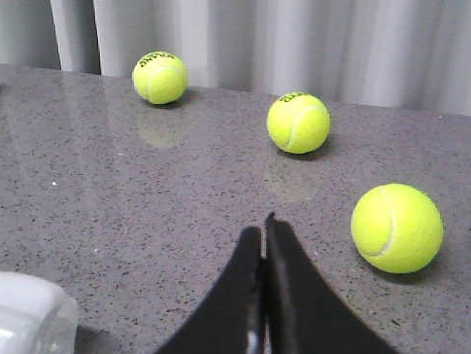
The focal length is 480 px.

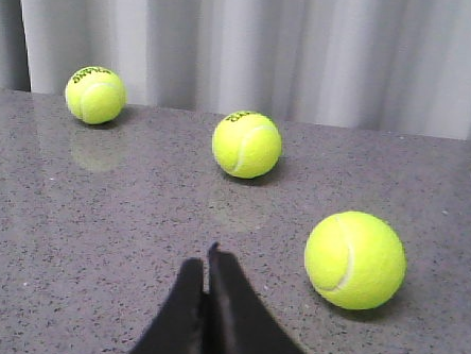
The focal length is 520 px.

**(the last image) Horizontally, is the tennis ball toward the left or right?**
right

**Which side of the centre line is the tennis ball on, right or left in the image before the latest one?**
right

